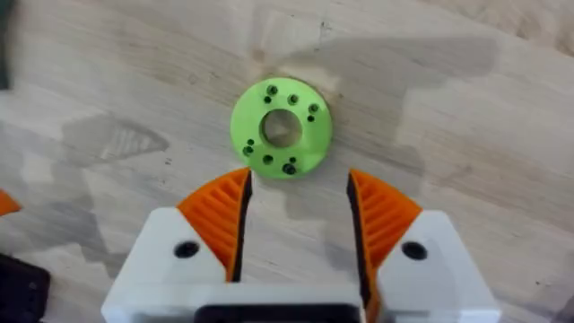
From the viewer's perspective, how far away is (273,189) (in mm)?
319

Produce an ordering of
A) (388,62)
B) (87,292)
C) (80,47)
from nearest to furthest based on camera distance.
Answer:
(388,62) → (80,47) → (87,292)

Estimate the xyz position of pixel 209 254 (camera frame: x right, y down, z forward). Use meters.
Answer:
(-0.027, 0.033, 0.110)

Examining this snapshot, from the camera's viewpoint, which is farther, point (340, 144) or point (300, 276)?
point (300, 276)

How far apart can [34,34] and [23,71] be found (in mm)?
37

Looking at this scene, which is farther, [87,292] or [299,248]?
[87,292]

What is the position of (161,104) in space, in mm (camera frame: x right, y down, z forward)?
(-121, -49, 309)

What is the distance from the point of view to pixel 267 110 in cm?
28.3

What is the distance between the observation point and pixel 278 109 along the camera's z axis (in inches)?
11.70

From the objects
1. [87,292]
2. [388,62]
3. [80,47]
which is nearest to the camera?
[388,62]

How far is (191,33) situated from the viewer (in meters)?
0.292

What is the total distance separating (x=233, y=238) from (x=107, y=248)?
0.299m

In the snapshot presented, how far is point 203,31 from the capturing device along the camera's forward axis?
0.291 m

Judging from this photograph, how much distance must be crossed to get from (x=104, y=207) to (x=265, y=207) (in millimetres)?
169

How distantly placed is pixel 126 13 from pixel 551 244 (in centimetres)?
44.4

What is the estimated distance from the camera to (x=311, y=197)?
317mm

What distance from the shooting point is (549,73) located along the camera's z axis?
27.4 cm

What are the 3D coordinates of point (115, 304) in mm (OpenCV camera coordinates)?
(-51, 43, 94)

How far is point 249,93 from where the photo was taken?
11.12 inches

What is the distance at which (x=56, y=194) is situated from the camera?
0.341 m

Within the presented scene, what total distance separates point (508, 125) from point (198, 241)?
28.7 centimetres

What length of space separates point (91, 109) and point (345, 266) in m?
0.292
